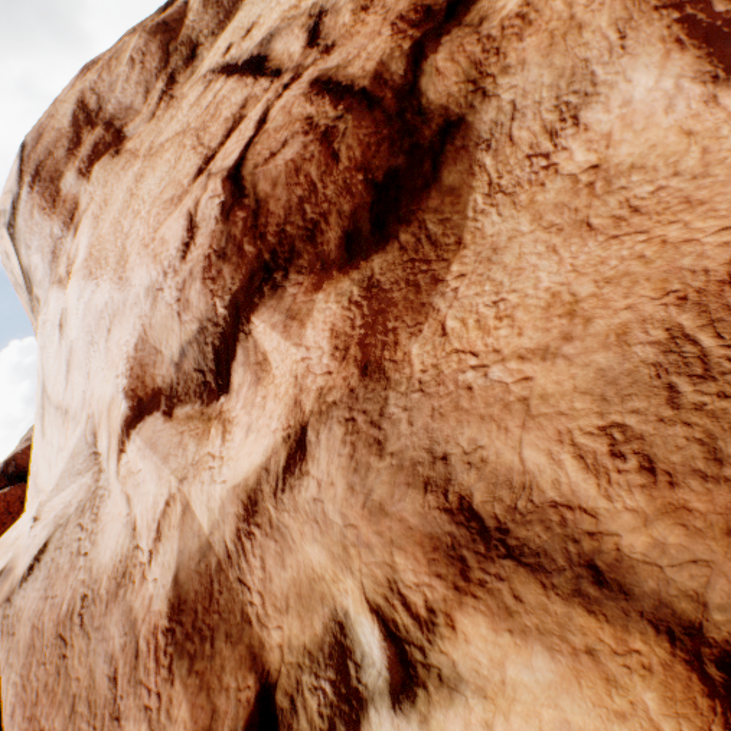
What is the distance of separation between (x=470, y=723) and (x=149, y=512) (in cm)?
250

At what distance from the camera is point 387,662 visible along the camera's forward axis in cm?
217

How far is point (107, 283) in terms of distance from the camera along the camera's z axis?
4.80 meters

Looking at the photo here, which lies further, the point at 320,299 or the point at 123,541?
the point at 123,541

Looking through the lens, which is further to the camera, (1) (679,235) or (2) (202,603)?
(2) (202,603)

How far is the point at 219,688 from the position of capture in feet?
8.72

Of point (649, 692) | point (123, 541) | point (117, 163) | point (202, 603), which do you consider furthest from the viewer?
point (117, 163)

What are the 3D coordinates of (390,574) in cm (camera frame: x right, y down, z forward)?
(10, 90, 204)

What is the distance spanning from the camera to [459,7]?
333cm

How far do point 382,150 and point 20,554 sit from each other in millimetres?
5030

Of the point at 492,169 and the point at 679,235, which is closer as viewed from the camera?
the point at 679,235

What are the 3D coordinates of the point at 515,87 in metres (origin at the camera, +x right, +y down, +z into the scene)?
(0.94, -1.77, 2.93)

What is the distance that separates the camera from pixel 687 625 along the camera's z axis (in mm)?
1495

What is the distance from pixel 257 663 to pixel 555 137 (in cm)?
349

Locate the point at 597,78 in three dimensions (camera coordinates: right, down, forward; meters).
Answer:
(1.31, -1.63, 2.65)

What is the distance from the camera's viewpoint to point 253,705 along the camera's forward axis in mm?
2575

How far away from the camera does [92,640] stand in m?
3.31

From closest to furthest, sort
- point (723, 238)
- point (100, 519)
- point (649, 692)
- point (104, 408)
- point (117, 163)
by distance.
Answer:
point (649, 692)
point (723, 238)
point (100, 519)
point (104, 408)
point (117, 163)

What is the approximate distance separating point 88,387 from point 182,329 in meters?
2.04

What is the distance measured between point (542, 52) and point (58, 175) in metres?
8.08

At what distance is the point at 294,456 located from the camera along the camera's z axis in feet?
8.06

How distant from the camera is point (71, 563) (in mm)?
3844

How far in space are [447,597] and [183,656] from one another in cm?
188
